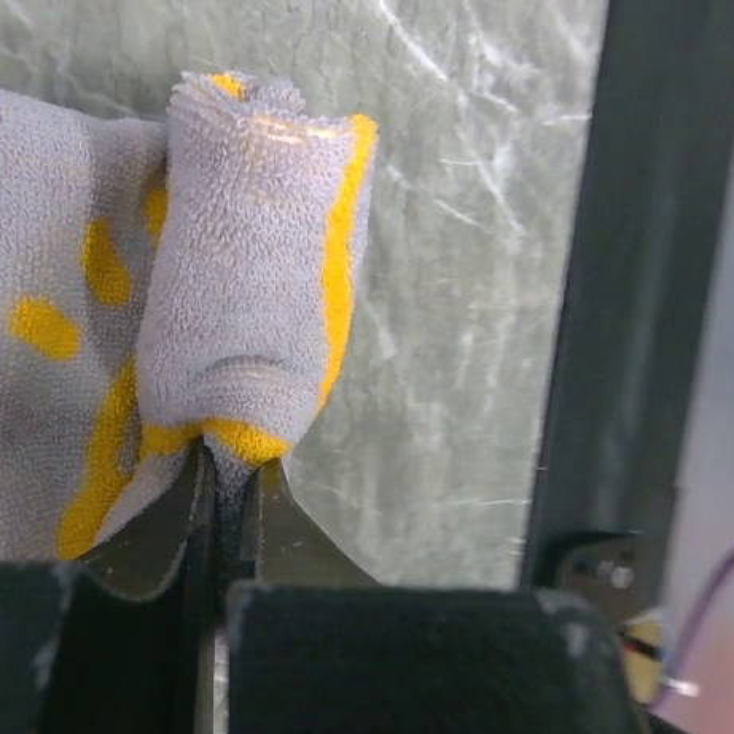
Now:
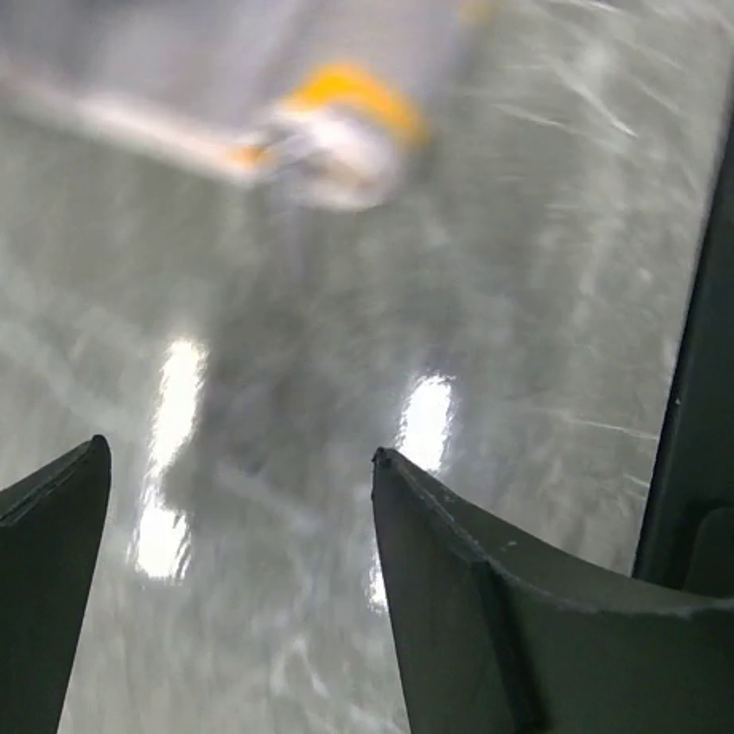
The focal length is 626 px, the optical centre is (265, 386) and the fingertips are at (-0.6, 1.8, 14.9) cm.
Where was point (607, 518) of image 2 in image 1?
[498, 578]
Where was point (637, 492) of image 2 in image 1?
[516, 550]
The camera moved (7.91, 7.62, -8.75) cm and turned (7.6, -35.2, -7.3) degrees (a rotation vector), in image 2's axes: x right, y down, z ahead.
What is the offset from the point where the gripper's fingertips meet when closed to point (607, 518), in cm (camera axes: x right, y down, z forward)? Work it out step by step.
Same point in image 1: (498, 578)
Lens distortion: small
With the camera's turn undone = (498, 578) rotated by (-7.6, 35.2, 7.3) degrees = (1169, 931)
Shift in x = 1169 - 607 = 562 px
Pixels from centre = 1169 - 265 = 904 px
Depth = (focal length · move right - pixels from centre · move ahead) / shift = (626 · 7.91 - 904 · (-8.75)) / 562 = (4951.66 - (-7910)) / 562 = 12861.66 / 562 = 22.9 cm
Right of the camera = (x - centre x) · depth / focal length = (607 - 265) · 22.9 / 626 = 12.5 cm
Down from the camera = (y - centre y) · depth / focal length = (518 - 386) · 22.9 / 626 = 4.8 cm
Offset = (right, down, depth) - fingertips = (12.5, 4.8, 22.9) - (-0.6, 1.8, 14.9) = (13.1, 3.0, 8.0) cm
Would closing now pinch that exact spot? no
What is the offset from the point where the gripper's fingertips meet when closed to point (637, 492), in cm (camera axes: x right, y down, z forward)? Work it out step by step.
Same point in image 1: (516, 550)
Lens distortion: small
With the camera's turn undone = (516, 550) rotated by (-7.6, 35.2, 7.3) degrees = (1224, 896)
Shift in x = 1224 - 637 = 587 px
Pixels from centre = 1224 - 265 = 959 px
Depth = (focal length · move right - pixels from centre · move ahead) / shift = (626 · 7.91 - 959 · (-8.75)) / 587 = (4951.66 - (-8391.25)) / 587 = 13342.91 / 587 = 22.7 cm
Right of the camera ≈ 13.7 cm
Down from the camera ≈ 3.9 cm
Offset = (right, down, depth) - fingertips = (13.7, 3.9, 22.7) - (-0.6, 1.8, 14.9) = (14.3, 2.1, 7.8) cm
Would closing now pinch that exact spot? no
